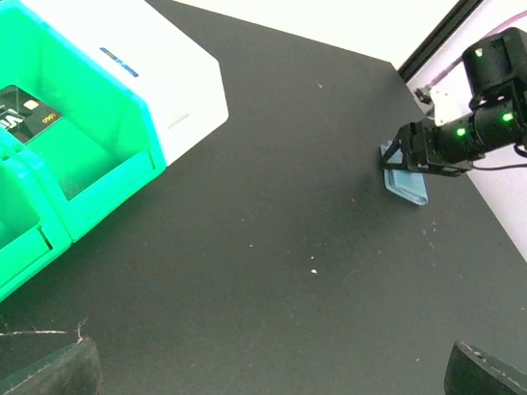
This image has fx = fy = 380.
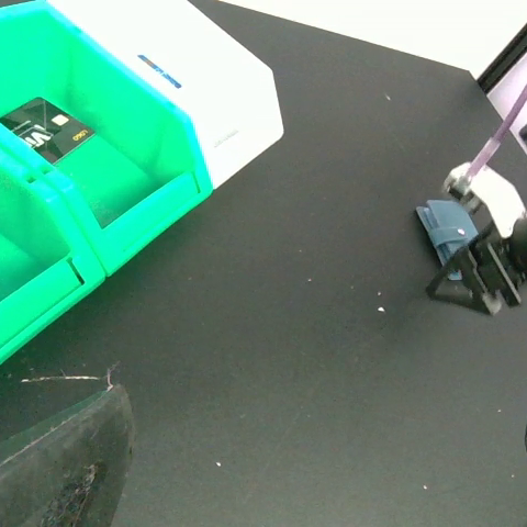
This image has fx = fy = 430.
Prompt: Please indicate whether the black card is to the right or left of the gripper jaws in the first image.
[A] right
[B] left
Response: B

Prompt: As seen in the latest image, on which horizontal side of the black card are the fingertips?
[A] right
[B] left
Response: A

